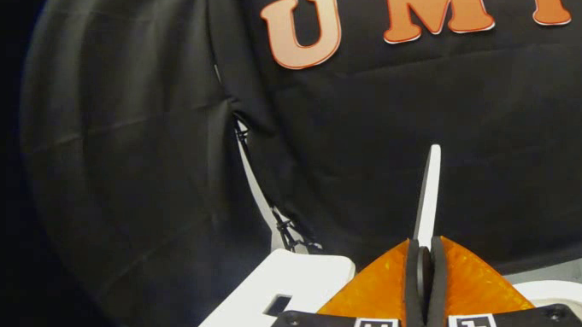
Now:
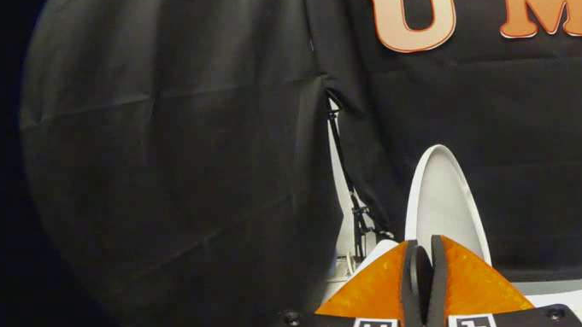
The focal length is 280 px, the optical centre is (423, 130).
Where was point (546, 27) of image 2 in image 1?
[430, 28]
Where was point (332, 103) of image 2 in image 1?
[241, 125]
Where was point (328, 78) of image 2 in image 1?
[234, 100]
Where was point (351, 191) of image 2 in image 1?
[272, 207]
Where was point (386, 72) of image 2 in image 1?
[285, 89]
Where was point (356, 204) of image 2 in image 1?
[279, 219]
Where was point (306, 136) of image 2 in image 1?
[217, 159]
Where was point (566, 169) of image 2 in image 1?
[470, 167]
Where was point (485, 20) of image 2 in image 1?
[371, 28]
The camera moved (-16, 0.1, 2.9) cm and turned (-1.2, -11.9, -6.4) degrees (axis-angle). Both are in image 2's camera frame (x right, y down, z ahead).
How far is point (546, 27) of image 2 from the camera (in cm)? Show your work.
Same point in image 1: (430, 28)
Lens distortion: too large to triangulate
Depth by eye ≈ 81.6 cm
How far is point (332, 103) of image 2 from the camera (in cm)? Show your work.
Same point in image 1: (241, 125)
Lens distortion: too large to triangulate
Depth by eye ≈ 111.3 cm
